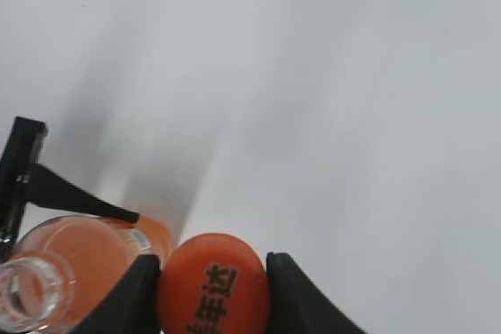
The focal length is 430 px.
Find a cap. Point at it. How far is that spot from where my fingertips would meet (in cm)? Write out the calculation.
Where the fingertips would meet: at (214, 288), depth ~ 12.1 cm
Cap: at (213, 295), depth ~ 10.2 cm
Forward = object depth - fingertip depth = 10.2 - 12.1 = -1.9 cm
Right of the fingertips ~ 0.0 cm
Down from the fingertips ~ -0.2 cm
Straight-line distance = sqrt(forward**2 + right**2 + down**2) = sqrt((-1.9)**2 + 0.0**2 + (-0.2)**2) = 1.9 cm
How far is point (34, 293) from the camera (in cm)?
16.7
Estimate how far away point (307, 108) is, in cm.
39.7
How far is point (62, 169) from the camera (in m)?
0.404
